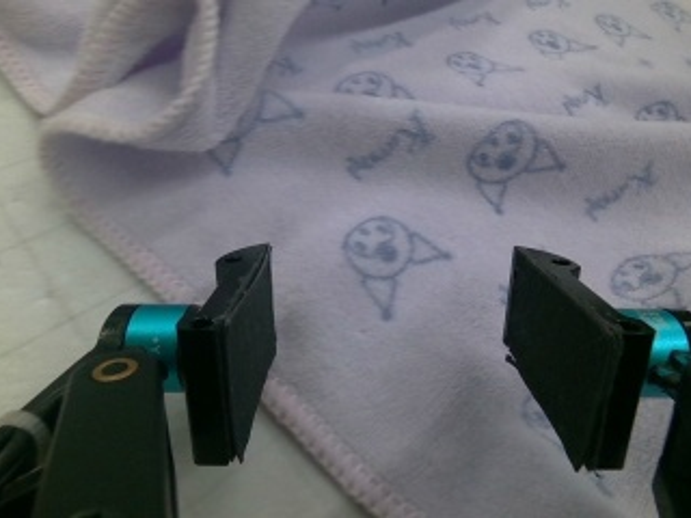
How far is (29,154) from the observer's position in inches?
4.77

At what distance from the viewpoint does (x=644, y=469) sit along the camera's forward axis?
0.305 ft

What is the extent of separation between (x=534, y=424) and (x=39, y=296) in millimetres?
108

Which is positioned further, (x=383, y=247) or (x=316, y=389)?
(x=383, y=247)

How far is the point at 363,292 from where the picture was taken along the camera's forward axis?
10.4 centimetres

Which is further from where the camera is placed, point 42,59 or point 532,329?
point 42,59

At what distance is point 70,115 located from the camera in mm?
103

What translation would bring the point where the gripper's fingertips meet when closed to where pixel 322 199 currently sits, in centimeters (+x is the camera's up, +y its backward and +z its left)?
(2.3, -1.1, 1.6)

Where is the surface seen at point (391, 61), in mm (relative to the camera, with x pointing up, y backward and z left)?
(75, -177, -18)

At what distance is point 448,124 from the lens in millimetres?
150

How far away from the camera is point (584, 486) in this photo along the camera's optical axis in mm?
90

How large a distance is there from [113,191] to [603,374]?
3.98 inches

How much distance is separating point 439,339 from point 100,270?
79 mm

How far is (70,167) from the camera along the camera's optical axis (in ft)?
0.36

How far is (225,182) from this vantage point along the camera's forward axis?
0.389 ft

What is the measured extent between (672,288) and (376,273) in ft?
0.30

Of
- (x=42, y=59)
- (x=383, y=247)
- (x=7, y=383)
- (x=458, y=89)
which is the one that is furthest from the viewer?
(x=458, y=89)

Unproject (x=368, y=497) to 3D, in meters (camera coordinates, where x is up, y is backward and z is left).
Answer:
(-0.041, -0.081, -0.004)

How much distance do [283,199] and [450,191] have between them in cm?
5.3

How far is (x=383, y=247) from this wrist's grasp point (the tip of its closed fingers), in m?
0.01

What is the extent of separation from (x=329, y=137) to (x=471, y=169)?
4.6cm

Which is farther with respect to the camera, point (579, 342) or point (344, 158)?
point (344, 158)

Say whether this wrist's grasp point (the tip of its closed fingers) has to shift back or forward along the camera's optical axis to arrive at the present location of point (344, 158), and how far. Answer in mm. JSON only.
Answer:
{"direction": "forward", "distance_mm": 22}

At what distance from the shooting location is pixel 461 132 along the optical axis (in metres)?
0.15

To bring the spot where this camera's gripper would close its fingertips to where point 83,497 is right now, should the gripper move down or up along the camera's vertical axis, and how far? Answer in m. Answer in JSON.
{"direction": "down", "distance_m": 0.017}

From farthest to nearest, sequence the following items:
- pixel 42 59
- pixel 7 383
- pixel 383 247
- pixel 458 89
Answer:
pixel 458 89
pixel 42 59
pixel 383 247
pixel 7 383

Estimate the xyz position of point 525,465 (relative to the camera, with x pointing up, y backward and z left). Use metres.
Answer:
(-0.040, -0.089, -0.035)
